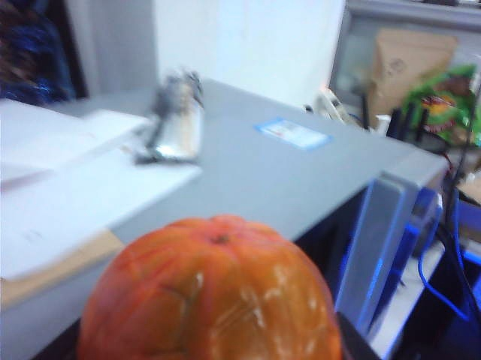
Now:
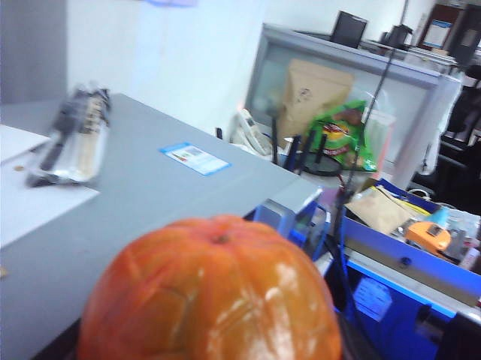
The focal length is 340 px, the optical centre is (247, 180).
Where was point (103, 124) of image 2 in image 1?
[197, 104]
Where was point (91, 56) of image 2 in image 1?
[178, 45]
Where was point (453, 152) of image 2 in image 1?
out of view
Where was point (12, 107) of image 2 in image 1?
[113, 96]
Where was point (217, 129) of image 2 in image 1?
[306, 107]
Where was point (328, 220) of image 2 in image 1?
[440, 204]
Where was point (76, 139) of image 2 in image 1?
[174, 119]
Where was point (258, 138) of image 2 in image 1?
[345, 119]
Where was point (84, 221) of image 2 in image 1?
[191, 197]
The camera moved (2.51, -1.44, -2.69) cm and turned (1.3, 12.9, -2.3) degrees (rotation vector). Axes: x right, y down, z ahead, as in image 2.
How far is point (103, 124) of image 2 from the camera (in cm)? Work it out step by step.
Same point in image 1: (197, 104)
Lens distortion: small
With the camera's turn undone = (197, 104) rotated by (-1.3, -12.9, 2.3) degrees = (118, 104)
Shift in y = 104 − 124 = -20 px
Pixels from centre = 104 − 180 = -76 px
Depth = (focal length × move down − pixels from centre × move ahead) ÷ shift = (340 × (-1.44) − (-76) × (-2.69)) ÷ (-20) = (-489.6 − 204.44) ÷ (-20) = -694.04 ÷ (-20) = 34.7 cm
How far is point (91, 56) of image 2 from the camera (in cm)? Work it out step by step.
Same point in image 1: (178, 45)
Lens distortion: small
With the camera's turn undone = (178, 45) rotated by (-1.3, -12.9, 2.3) degrees = (100, 40)
Shift in y = 40 − 56 = -16 px
Pixels from centre = 40 − 180 = -140 px
Depth = (focal length × move down − pixels from centre × move ahead) ÷ shift = (340 × (-1.44) − (-140) × (-2.69)) ÷ (-16) = (-489.6 − 376.6) ÷ (-16) = -866.2 ÷ (-16) = 54.1 cm
